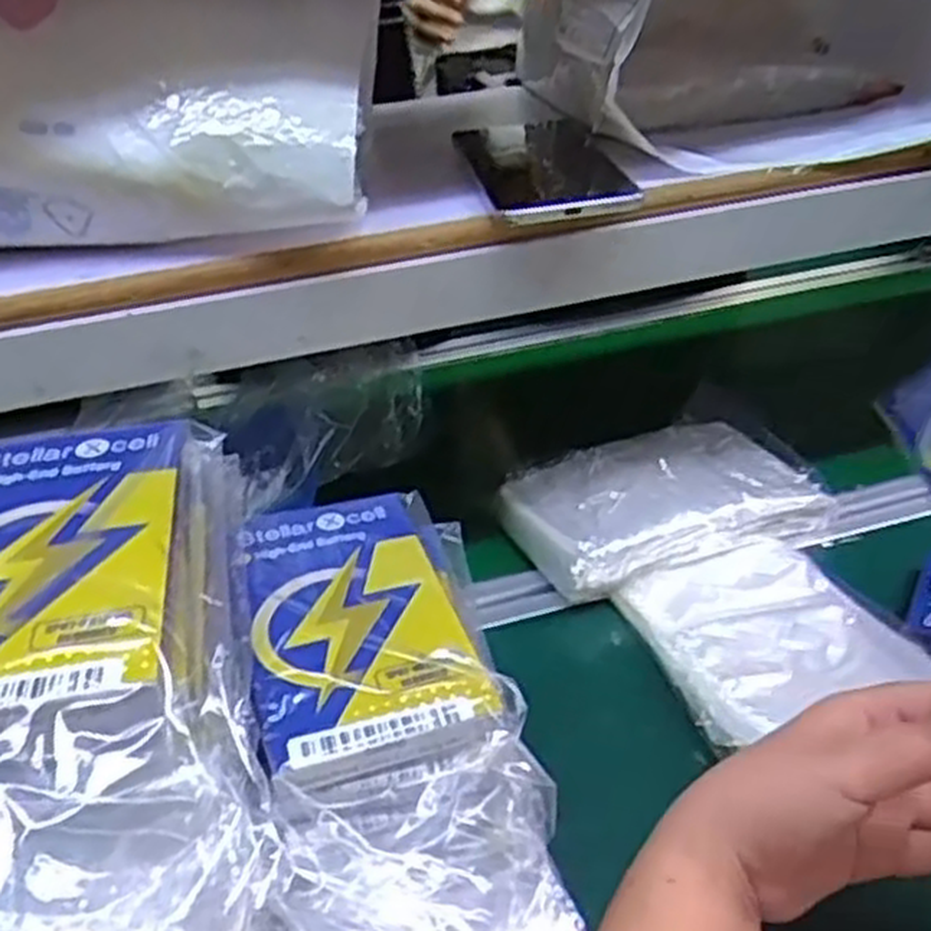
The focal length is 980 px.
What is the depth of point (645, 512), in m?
0.626
